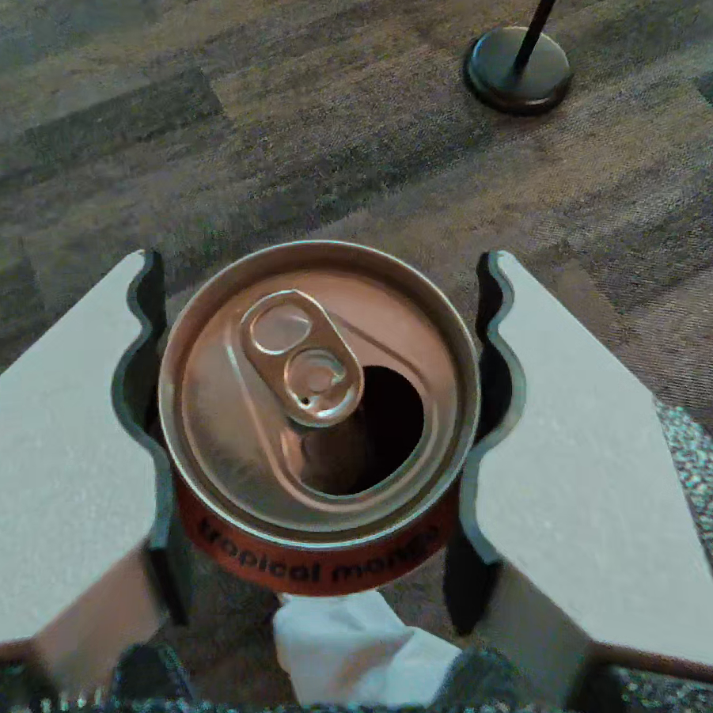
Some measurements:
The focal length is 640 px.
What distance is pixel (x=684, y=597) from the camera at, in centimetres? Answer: About 7.0 cm
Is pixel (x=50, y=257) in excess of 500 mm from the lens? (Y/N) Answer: Y
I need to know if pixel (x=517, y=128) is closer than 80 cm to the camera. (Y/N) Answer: N
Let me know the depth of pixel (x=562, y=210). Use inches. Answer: About 54.3 in
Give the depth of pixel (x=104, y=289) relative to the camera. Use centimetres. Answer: About 11.5 cm
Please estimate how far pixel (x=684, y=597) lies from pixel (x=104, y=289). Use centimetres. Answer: About 10.0 cm
